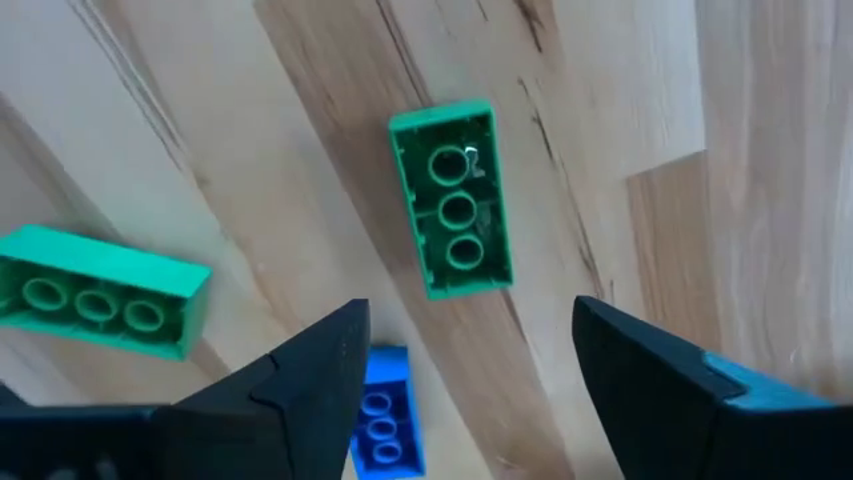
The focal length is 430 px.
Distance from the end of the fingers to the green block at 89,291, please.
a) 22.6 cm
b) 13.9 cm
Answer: b
